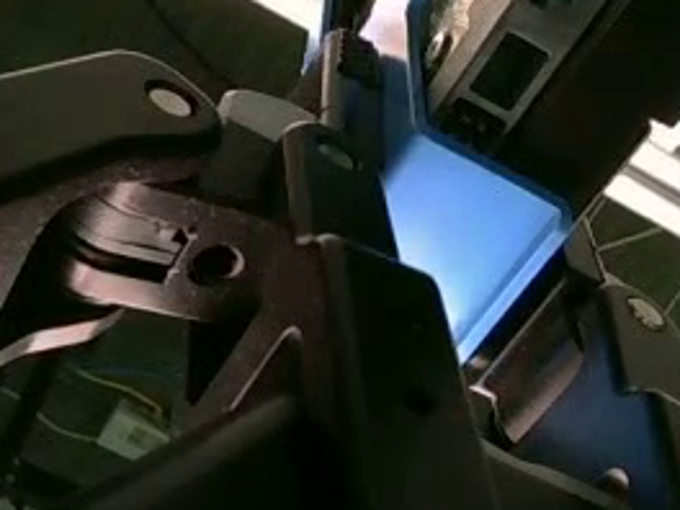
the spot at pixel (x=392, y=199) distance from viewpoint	13.0 centimeters.
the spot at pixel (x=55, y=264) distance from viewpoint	10.7 centimeters.
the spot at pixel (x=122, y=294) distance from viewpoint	11.0 centimeters.
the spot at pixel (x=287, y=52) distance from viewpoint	137.9 centimeters.
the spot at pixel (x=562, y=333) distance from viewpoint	13.0 centimeters.
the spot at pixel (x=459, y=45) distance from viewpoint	13.7 centimeters.
